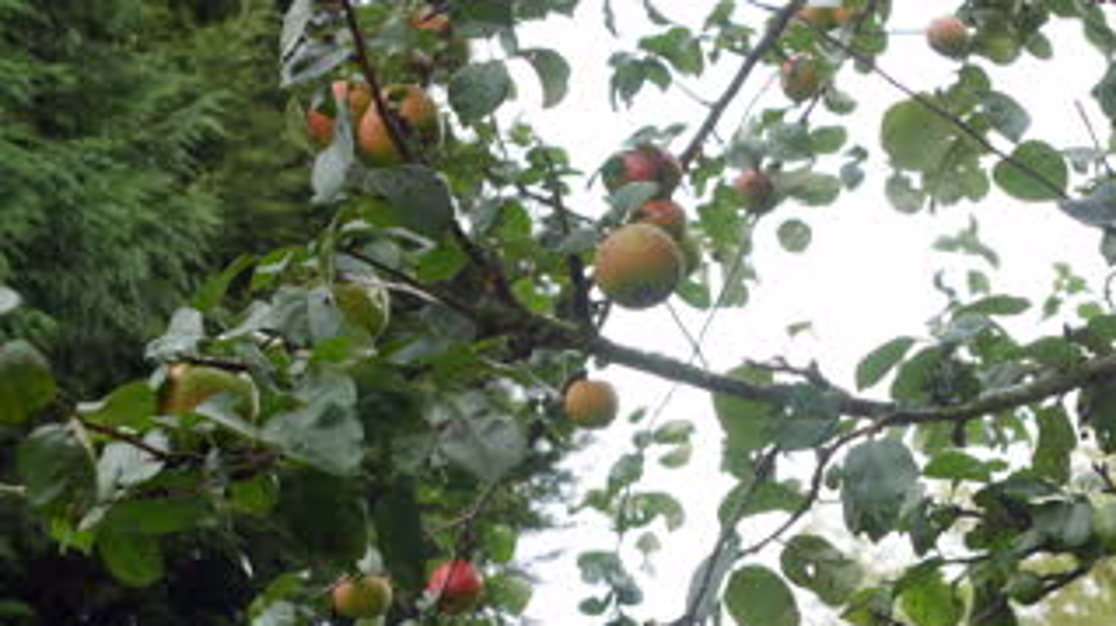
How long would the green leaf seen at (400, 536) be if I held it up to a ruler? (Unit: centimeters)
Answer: 6.9 centimeters
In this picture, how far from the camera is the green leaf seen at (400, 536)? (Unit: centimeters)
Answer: 96.8 centimeters
